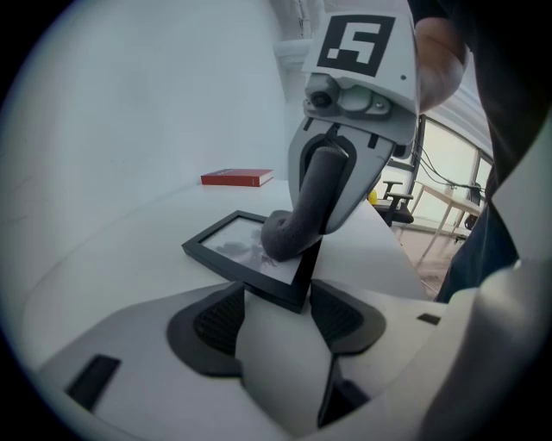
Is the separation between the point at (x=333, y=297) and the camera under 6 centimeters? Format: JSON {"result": false}
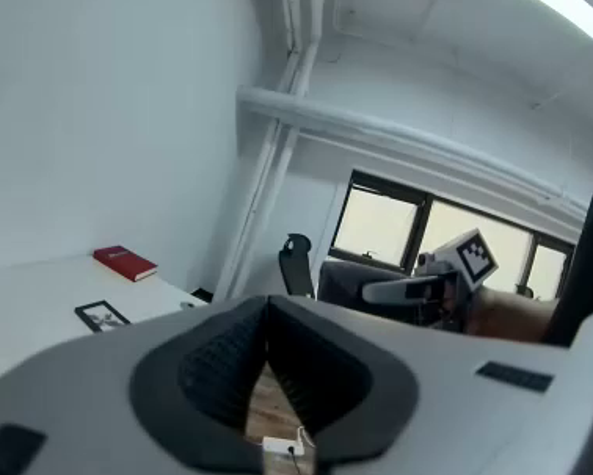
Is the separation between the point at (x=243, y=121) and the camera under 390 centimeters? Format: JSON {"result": true}
